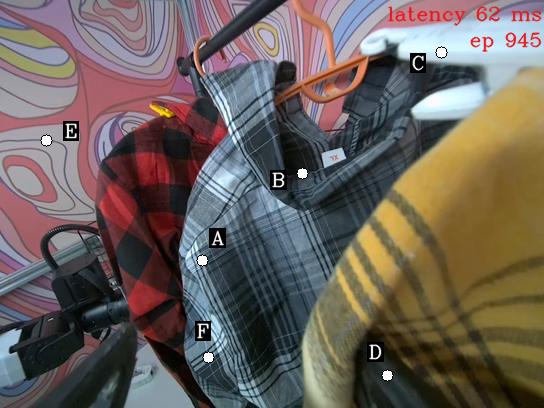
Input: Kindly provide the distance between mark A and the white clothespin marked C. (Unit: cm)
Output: About 21.0cm
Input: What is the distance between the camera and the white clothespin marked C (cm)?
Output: About 12.0cm
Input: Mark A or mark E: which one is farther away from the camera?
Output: Mark E
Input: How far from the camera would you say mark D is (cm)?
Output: About 7.4cm
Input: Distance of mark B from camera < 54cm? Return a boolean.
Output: True
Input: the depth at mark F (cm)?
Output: About 23.8cm
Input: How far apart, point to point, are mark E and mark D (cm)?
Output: About 78.9cm
